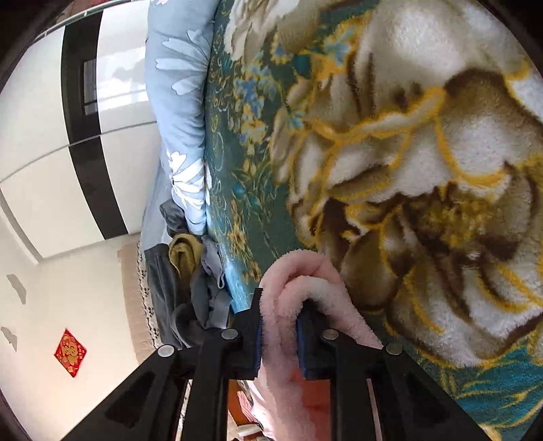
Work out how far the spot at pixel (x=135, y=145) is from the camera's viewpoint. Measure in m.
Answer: 1.199m
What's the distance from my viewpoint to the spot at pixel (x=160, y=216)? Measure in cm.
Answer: 97.8cm
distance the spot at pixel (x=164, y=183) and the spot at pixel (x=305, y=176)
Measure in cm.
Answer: 99.5cm
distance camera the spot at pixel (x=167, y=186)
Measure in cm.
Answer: 70.6cm
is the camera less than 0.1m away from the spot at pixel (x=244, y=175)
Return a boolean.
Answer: false
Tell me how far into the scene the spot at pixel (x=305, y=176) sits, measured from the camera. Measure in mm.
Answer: 133mm
